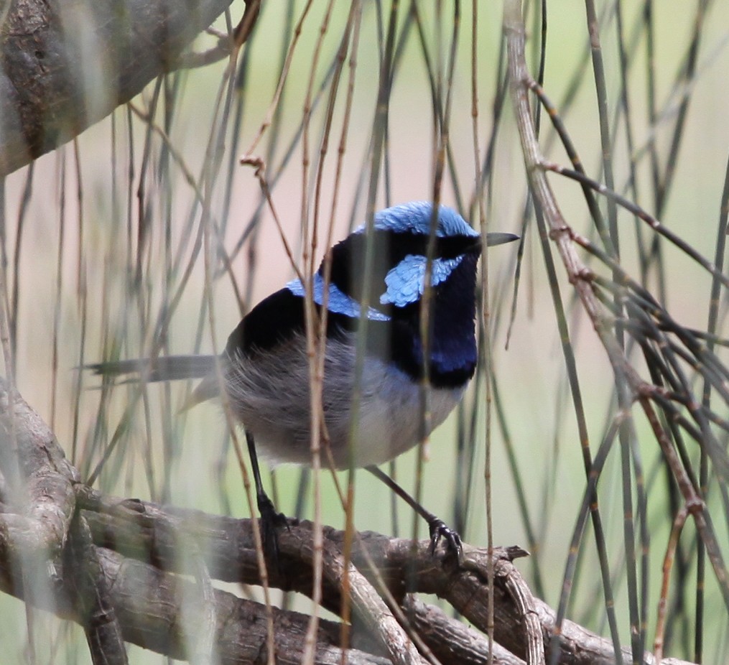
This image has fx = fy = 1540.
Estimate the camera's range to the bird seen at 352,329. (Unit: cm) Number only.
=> 31.8
